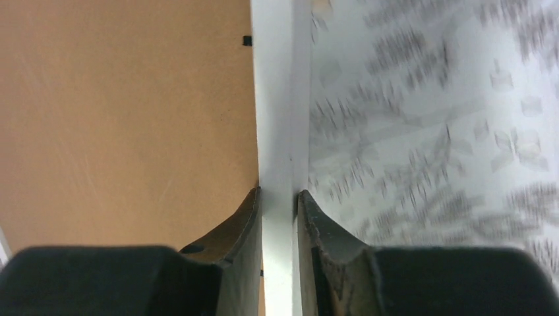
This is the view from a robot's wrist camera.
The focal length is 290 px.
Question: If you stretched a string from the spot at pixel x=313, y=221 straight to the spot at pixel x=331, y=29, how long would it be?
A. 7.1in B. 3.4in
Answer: B.

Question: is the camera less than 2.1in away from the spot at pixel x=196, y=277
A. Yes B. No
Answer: A.

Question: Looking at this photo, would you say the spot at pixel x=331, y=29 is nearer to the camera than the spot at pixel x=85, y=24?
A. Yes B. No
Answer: A.

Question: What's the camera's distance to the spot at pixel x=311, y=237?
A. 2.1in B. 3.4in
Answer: B.

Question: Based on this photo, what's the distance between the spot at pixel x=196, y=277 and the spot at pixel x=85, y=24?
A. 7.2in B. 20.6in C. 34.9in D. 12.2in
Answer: A.

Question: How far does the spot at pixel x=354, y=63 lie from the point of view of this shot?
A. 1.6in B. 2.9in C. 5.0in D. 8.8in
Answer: C.

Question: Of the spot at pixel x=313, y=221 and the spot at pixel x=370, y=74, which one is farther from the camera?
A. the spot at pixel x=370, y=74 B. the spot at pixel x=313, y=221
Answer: A.

